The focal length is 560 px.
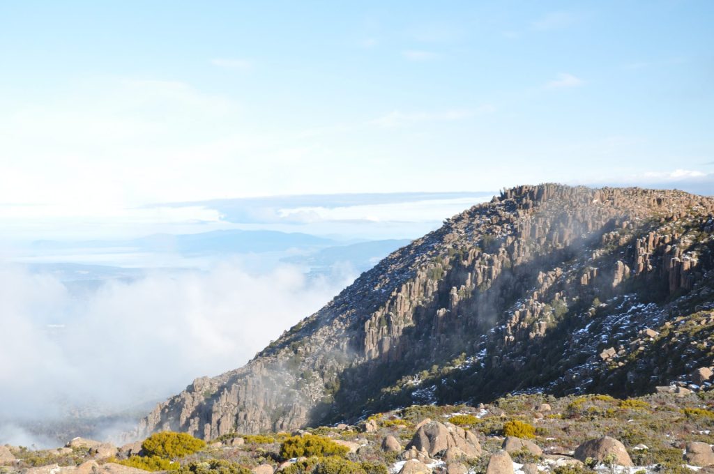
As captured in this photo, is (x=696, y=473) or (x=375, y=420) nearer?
(x=696, y=473)

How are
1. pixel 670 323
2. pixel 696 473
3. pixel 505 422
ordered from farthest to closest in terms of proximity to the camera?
pixel 670 323 → pixel 505 422 → pixel 696 473

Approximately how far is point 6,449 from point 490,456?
34.9m

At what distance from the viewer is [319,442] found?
37.4 m

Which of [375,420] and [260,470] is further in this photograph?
[375,420]

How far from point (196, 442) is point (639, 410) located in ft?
117

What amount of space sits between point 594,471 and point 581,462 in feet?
6.17

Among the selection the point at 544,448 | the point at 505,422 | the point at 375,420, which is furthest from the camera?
the point at 375,420

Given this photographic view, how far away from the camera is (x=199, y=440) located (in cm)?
4347

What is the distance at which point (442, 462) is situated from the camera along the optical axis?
3234 centimetres

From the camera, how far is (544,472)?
29.7 metres

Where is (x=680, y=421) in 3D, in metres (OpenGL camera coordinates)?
(23.48, -13.37, -40.56)

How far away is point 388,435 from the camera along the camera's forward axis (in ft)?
130

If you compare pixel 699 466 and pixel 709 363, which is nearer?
pixel 699 466

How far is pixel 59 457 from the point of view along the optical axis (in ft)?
133

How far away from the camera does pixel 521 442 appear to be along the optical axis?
3516 centimetres

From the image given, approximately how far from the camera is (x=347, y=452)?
120 ft

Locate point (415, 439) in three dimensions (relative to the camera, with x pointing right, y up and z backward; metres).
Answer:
(3.81, -13.09, -36.16)

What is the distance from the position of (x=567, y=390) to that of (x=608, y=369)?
18.4 feet

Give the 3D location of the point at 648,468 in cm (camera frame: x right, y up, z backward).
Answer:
(1525, -1215, -2931)

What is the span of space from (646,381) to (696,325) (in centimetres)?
1141

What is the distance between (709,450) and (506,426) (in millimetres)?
13286

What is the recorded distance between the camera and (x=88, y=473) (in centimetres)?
3241
